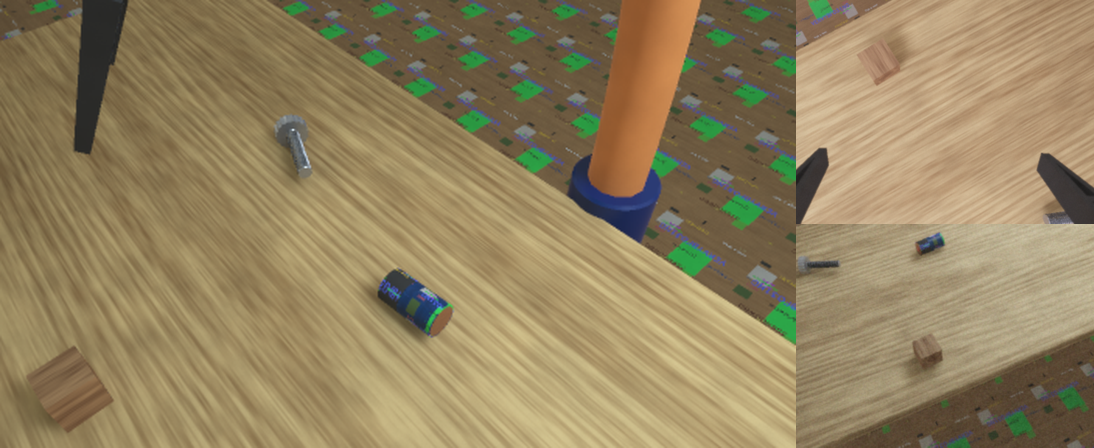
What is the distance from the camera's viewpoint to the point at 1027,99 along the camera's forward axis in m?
0.375

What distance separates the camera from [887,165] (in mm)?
337

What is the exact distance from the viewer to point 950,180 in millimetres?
349

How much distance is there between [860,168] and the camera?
33.0cm

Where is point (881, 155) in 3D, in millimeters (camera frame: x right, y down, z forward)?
(-88, 60, 336)

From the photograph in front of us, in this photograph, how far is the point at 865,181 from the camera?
330 millimetres

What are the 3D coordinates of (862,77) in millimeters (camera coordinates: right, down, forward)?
(-117, -48, 339)

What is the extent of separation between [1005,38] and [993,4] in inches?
2.10

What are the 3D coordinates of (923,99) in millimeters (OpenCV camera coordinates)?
(-31, -17, 351)

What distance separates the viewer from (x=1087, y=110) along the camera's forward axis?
38.8 cm

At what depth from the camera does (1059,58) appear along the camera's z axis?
0.387 m

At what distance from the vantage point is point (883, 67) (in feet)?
1.002

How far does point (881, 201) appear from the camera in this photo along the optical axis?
332mm
